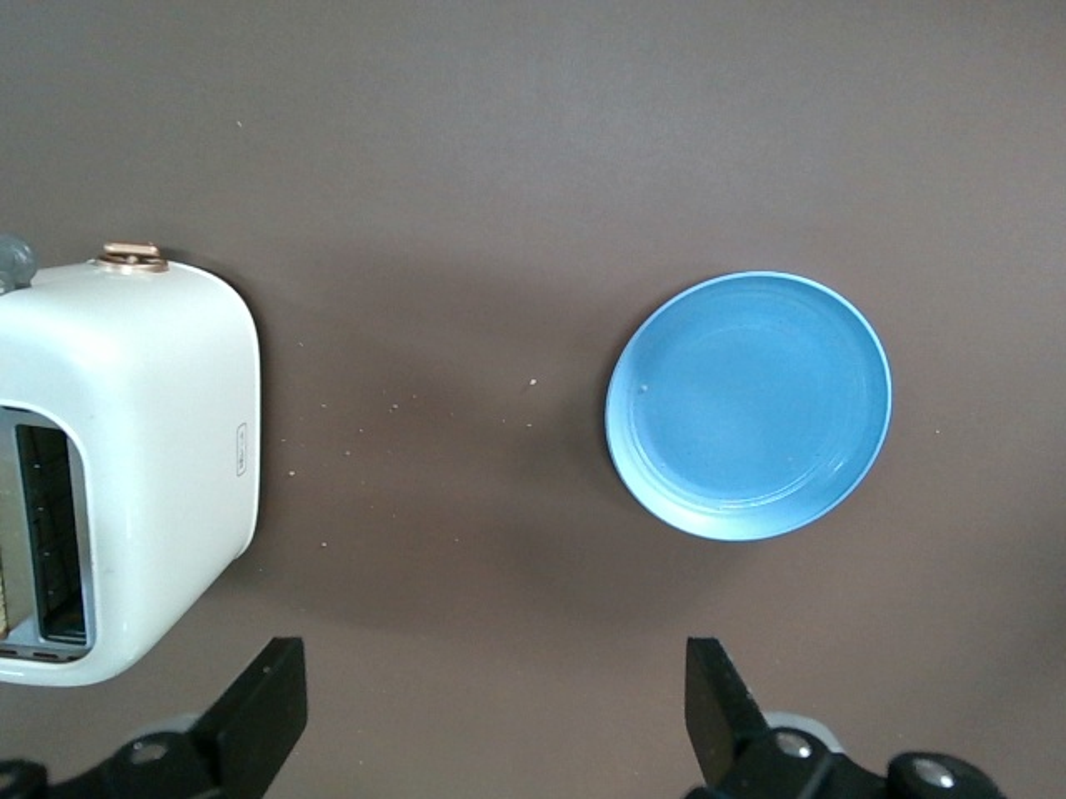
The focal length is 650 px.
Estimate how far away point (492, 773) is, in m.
0.587
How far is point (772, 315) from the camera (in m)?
0.444
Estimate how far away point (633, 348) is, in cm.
44.3
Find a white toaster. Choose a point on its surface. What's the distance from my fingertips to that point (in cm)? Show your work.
Where the fingertips would meet: at (498, 650), depth: about 16.4 cm
White toaster: at (125, 458), depth: about 32.1 cm
Forward = object depth - fingertip depth = 32.1 - 16.4 = 15.7 cm
Right of the fingertips: about -19.7 cm
Down from the fingertips: about -3.6 cm
Straight-line distance = sqrt(forward^2 + right^2 + down^2) = sqrt(15.7^2 + (-19.7)^2 + (-3.6)^2) = 25.4 cm
